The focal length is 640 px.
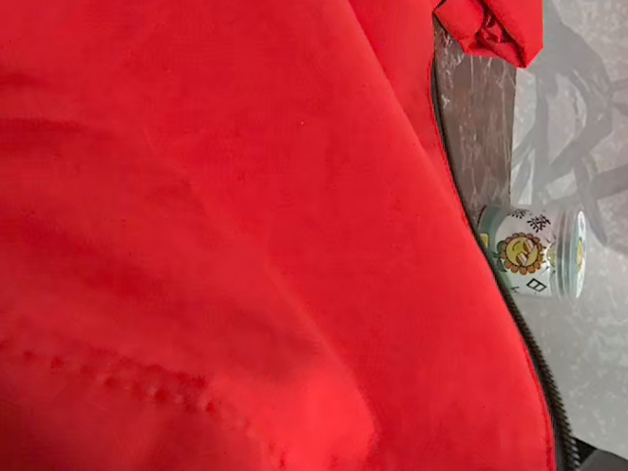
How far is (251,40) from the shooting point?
0.165 m

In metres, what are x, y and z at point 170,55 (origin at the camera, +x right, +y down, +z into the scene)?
(-0.035, -0.041, 0.156)

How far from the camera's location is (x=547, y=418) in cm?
13.9

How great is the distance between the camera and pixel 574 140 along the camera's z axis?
2.451 feet

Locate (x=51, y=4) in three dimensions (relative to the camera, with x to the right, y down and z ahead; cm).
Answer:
(-5.9, -4.8, 14.5)

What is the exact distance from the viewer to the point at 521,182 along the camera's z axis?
77.6cm

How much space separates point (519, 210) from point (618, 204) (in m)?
0.196

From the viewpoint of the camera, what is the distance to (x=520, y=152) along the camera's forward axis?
0.778m

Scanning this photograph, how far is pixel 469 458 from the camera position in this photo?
0.131 metres

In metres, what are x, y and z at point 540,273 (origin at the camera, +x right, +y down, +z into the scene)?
(0.203, 0.032, 0.571)

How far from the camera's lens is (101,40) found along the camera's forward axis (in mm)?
149

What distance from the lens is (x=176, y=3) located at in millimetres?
161

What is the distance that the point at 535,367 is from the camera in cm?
14.7
